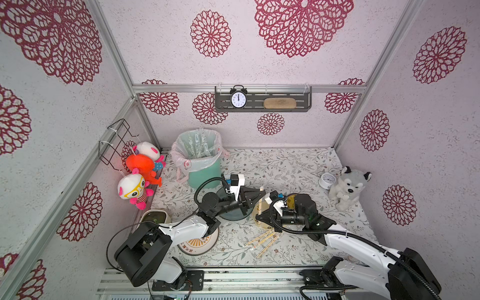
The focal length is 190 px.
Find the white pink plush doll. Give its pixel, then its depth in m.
(159, 161), 1.047 m
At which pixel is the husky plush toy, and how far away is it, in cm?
(346, 191), 85.6 cm
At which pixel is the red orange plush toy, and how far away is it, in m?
(149, 174), 0.982 m
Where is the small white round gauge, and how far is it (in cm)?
(326, 180), 103.1 cm
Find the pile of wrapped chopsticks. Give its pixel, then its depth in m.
(263, 242), 0.856 m
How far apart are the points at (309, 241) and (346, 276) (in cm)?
26.1
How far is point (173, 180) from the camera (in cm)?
107.6
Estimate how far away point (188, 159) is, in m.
0.826
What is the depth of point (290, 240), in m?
0.863
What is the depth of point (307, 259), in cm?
81.1
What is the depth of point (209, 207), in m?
0.596
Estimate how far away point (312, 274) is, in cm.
77.3
